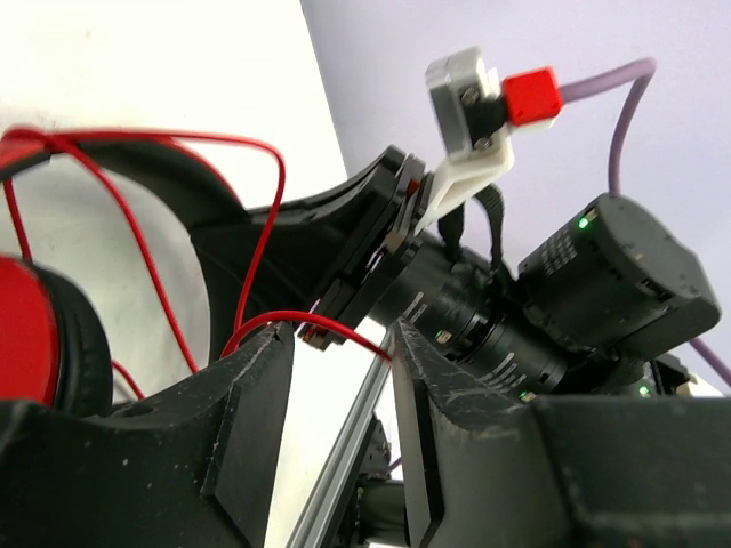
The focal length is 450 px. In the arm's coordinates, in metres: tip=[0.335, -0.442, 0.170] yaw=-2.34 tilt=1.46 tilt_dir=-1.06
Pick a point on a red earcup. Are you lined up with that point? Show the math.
Red earcup: pixel (23, 331)
Spot straight below the gripper: (340, 328)
Gap right in the image ≈ -0.056 m
Gap up in the image ≈ -0.008 m
Image right, in the arm's axes = (cos(yaw), sin(yaw)) = (cos(-2.34), sin(-2.34)) = (-0.696, -0.718)
Image up, in the arm's axes = (-sin(yaw), cos(yaw)) = (0.718, -0.696)
Move = gap right · image right + gap up · image up = -0.056 · (-0.696, -0.718) + (-0.008) · (0.718, -0.696) = (0.033, 0.046) m
New position = tip + move = (0.335, -0.442) + (0.033, 0.046) = (0.368, -0.396) m
Distance to move = √(0.033² + 0.046²) = 0.057 m
Lined up (within 0.02 m)? 0.057 ≥ 0.02, so no
